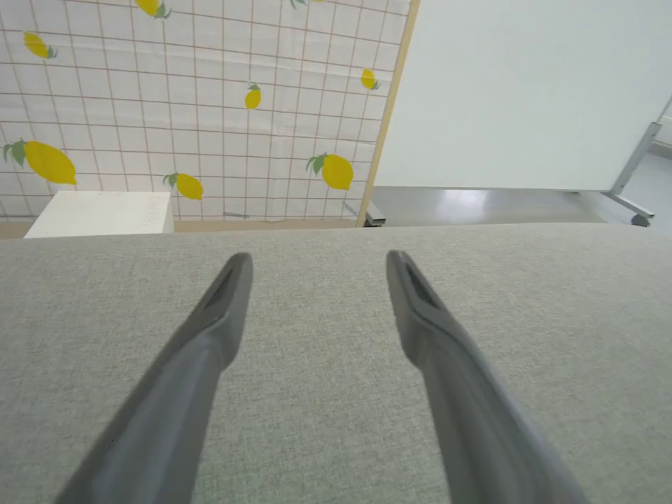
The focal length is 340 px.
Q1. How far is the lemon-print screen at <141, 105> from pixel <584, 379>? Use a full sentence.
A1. The 3D distance between the lemon-print screen at <141, 105> and pixel <584, 379> comes to 73.6 centimetres.

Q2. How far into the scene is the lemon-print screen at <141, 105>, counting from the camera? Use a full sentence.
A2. From the lens, the lemon-print screen at <141, 105> is about 60.2 centimetres away.

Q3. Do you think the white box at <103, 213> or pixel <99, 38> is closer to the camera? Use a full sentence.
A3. Of pixel <99, 38> and the white box at <103, 213>, the one nearer the lens is pixel <99, 38>.

